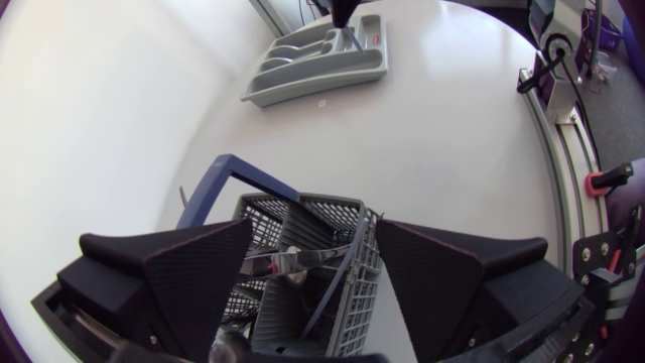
Is the distance from the camera to the spot at pixel (187,189) greater than the distance to the blue handle seen at (226,176)?
a: No
b: Yes
b
Compare the spot at pixel (229,21) with the spot at pixel (303,232): which one is closer to the camera?
a: the spot at pixel (303,232)
b: the spot at pixel (229,21)
a
depth check: the spot at pixel (434,24) beyond the spot at pixel (347,160)?
a: Yes
b: No
a
Measure the straight-line distance from the blue handle seen at (226,176) to the spot at pixel (437,213).
a: 0.345m
b: 0.244m
b
Next, the distance between the spot at pixel (303,232) and the spot at pixel (278,323).
a: 0.099m
b: 0.046m
a
